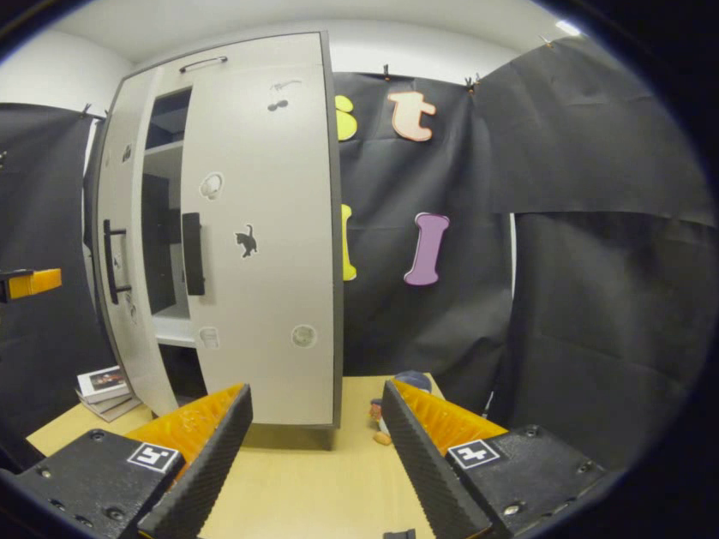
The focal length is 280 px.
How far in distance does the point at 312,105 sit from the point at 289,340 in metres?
0.450

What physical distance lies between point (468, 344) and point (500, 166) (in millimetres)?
832

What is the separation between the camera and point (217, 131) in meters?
0.357

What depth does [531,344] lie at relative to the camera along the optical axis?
31.82 inches

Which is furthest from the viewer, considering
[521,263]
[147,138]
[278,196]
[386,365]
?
[386,365]

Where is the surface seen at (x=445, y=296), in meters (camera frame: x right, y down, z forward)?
(0.352, 0.121, 1.076)

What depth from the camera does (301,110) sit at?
376 millimetres

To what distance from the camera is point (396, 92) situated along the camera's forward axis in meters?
0.948

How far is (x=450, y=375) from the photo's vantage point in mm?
1124

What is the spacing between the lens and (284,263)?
1.339 feet

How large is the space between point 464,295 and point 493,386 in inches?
21.25

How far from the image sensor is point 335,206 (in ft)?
1.365

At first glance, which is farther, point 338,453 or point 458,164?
point 458,164

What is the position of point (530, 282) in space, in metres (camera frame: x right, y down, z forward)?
(0.617, 0.043, 0.840)

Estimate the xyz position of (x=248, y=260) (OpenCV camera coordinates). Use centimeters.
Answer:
(-16.9, -1.6, 39.4)

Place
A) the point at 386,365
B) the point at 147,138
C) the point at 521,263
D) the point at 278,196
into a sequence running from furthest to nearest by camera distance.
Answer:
the point at 386,365, the point at 521,263, the point at 147,138, the point at 278,196

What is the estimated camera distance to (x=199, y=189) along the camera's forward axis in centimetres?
36.5

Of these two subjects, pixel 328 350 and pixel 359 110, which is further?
pixel 359 110

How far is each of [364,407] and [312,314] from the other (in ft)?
1.682

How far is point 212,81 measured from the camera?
34.3cm

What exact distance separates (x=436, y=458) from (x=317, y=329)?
0.381 m

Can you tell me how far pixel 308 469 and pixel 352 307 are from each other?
2.253 ft
